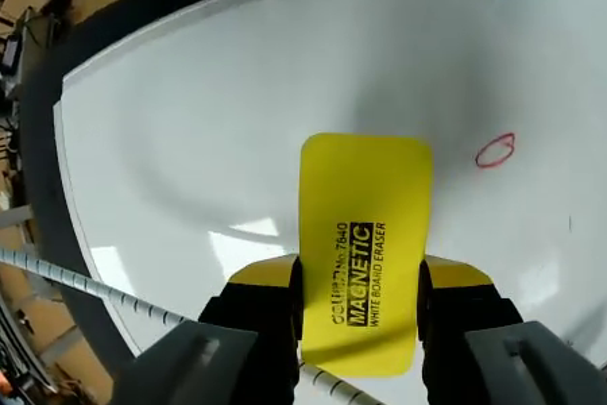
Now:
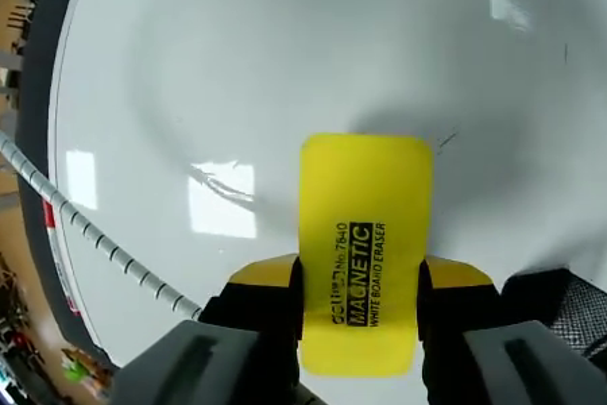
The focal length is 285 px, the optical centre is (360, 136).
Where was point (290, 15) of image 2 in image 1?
hidden
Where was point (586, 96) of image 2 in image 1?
[585, 243]
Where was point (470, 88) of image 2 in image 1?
hidden
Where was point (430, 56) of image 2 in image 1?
hidden
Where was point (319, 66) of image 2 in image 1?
hidden
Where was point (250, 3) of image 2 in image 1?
hidden
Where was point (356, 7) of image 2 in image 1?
hidden
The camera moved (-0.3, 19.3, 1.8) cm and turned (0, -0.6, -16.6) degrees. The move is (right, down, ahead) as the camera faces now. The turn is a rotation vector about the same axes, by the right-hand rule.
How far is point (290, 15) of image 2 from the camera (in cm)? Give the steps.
In image 1: hidden, so can't triangulate
Depth ≈ 16.1 cm
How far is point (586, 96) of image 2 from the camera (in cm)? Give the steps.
In image 1: (585, 243)
Lens distortion: too large to triangulate
Depth ≈ 17.5 cm
